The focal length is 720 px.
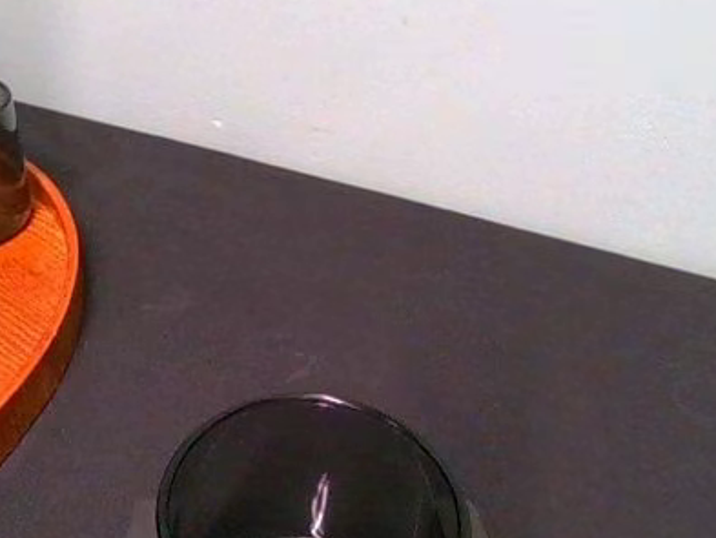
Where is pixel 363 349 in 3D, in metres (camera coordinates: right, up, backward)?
(0.002, -0.032, -0.282)

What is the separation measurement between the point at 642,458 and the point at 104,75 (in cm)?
35.7

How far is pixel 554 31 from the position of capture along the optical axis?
13.18 inches

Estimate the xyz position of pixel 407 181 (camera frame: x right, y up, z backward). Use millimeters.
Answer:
(25, 46, -393)

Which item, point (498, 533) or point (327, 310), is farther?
point (327, 310)

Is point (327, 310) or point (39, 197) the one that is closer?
point (327, 310)

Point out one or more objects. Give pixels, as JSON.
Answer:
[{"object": "dark smoked glass", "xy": [310, 522]}]

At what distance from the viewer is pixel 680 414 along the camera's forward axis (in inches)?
10.67

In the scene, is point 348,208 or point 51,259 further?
point 348,208

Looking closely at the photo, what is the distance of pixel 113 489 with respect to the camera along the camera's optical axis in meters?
0.21

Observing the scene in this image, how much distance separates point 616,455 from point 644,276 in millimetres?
122

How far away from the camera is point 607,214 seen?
1.197 feet

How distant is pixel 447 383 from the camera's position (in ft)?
0.89

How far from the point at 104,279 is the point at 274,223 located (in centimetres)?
9.0

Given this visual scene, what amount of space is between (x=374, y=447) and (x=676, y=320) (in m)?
0.19

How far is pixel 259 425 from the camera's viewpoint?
18.0 centimetres

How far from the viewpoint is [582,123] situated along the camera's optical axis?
0.35 metres

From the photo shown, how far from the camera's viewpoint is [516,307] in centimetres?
31.6
